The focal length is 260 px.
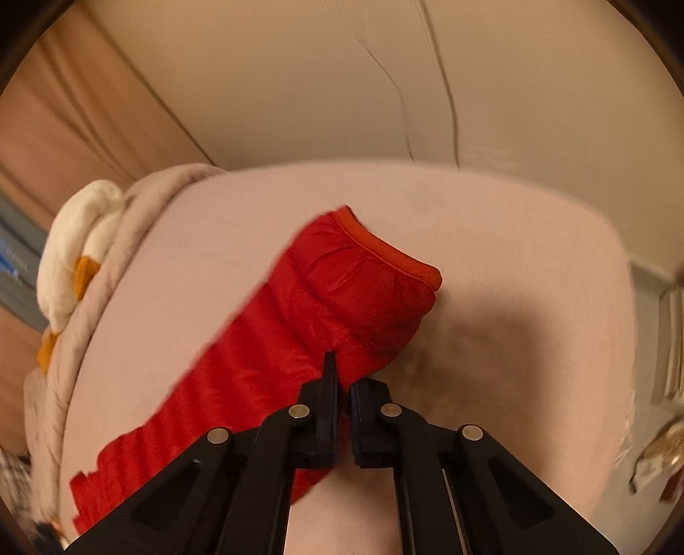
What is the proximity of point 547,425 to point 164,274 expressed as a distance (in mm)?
384

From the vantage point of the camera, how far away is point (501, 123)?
405mm

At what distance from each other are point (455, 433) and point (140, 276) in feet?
1.489

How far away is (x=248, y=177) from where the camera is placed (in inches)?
11.85

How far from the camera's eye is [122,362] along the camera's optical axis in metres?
0.245

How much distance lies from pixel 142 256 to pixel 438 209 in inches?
18.90

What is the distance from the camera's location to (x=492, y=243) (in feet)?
0.434

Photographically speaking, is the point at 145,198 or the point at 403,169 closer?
the point at 403,169

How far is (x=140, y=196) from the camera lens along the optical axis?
1.560 ft

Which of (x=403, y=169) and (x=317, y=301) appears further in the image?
(x=403, y=169)

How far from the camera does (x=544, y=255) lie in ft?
0.373

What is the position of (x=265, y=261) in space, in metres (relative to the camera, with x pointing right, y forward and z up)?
(-0.057, 0.194, 0.024)

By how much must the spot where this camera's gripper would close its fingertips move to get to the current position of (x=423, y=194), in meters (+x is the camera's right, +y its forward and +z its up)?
(0.058, 0.045, 0.108)

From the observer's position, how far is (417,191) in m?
0.178

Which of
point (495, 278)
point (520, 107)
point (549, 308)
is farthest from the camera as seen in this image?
point (520, 107)

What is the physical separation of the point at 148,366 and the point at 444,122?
0.721m

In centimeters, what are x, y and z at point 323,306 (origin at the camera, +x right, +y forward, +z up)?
(-0.8, 11.2, -0.6)

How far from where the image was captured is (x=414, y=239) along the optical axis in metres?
0.157

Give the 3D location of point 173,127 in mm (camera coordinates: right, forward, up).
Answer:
(-855, 942, 845)

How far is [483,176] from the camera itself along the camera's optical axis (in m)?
0.161

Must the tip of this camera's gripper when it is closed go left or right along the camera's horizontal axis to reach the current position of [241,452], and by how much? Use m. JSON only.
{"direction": "left", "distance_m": 0.030}

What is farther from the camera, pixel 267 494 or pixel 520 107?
pixel 520 107

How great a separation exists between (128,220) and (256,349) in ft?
1.953

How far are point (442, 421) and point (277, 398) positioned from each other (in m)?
0.079

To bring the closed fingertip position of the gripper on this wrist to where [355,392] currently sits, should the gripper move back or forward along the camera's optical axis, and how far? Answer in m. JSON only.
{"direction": "back", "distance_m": 0.041}

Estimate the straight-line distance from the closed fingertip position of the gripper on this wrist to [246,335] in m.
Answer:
0.065

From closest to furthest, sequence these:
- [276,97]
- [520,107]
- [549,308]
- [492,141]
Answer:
[549,308] → [520,107] → [492,141] → [276,97]
